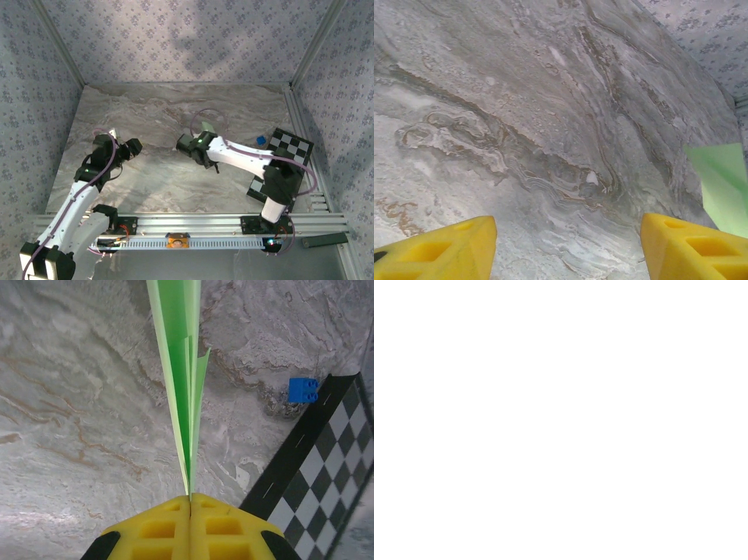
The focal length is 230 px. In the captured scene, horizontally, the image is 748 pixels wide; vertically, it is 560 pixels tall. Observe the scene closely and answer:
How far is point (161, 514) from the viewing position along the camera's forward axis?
0.074m

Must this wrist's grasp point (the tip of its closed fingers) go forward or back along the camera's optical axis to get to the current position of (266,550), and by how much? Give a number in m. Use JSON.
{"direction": "back", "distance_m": 0.039}

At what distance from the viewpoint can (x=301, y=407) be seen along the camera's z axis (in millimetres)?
325

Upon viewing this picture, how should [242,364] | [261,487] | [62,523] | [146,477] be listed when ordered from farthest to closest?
[261,487]
[242,364]
[146,477]
[62,523]

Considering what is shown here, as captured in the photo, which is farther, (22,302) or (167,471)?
(167,471)

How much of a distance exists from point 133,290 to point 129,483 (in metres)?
0.163

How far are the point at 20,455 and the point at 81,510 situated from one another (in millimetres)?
62

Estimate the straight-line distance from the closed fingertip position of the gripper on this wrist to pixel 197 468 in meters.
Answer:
0.147

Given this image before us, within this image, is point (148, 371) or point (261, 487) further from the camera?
point (261, 487)

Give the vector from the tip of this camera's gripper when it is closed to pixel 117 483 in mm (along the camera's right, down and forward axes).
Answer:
(-62, 19, 102)

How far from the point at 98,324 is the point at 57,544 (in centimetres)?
17.3

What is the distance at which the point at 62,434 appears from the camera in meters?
0.169

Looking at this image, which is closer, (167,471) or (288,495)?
(167,471)

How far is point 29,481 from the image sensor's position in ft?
0.529

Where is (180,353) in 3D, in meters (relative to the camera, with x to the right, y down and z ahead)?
(-0.003, -0.026, 0.088)

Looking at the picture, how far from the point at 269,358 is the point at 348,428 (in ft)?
0.529

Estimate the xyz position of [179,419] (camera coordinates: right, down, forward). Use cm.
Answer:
(-0.3, 0.0, 9.1)

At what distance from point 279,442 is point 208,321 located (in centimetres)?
18.3

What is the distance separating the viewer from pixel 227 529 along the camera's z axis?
7.2cm

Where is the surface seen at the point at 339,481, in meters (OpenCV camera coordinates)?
(0.219, 0.088, 0.326)

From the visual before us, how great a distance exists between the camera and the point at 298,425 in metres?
0.317

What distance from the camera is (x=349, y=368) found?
0.390m

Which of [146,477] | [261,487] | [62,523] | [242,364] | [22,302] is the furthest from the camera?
[261,487]

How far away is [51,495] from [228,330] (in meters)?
0.221

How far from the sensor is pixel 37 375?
0.514 feet

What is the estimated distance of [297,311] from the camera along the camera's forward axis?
11.75 inches

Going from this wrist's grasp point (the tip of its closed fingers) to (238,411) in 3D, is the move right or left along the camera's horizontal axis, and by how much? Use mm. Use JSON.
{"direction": "right", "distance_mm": 57}
